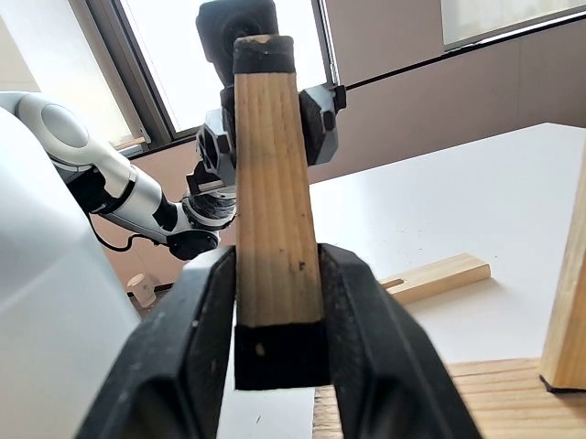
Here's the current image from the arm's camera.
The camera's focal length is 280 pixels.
Prompt: In this picture, how far from the camera is the surface at (x=300, y=219) (cm)? Reply in plain English.
Response: I'd estimate 10.5 cm.

Prompt: In this picture, how far from the camera is the surface at (x=209, y=314) (cm)? Reply in plain English.
Response: I'd estimate 6.9 cm.

Prompt: In this picture, how far from the camera is the surface at (x=148, y=86) (cm)? Reply in plain English.
Response: I'd estimate 132.7 cm.

Prompt: In this picture, how far from the camera is the surface at (x=71, y=206) (cm)? Reply in plain English.
Response: I'd estimate 25.4 cm.

Prompt: In this picture, how far from the camera is the surface at (x=275, y=112) (cm)? Reply in plain English.
Response: I'd estimate 12.6 cm.

Prompt: In this picture, how far from the camera is the surface at (x=524, y=214) (cm)? Reply in plain English.
Response: I'd estimate 38.8 cm.

